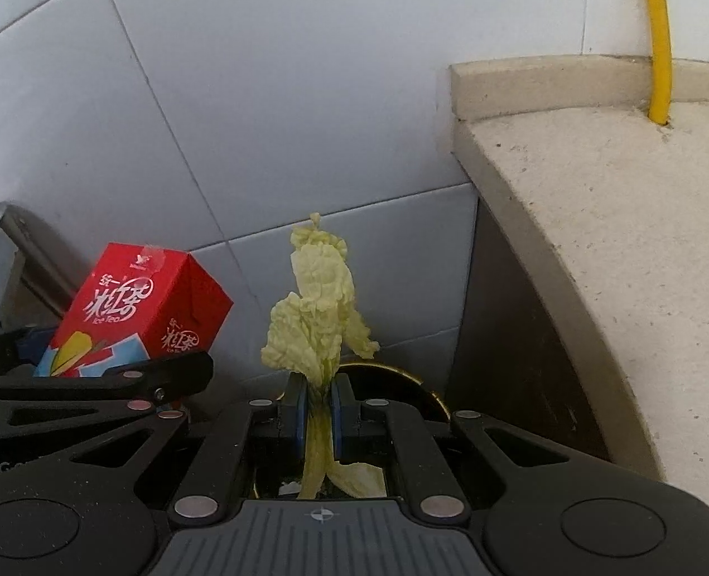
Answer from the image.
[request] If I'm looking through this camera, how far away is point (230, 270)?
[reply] About 37.7cm
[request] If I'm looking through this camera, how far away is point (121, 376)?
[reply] About 12.3cm
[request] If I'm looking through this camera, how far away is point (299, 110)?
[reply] About 26.9cm
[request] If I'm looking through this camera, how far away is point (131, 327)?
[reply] About 14.5cm
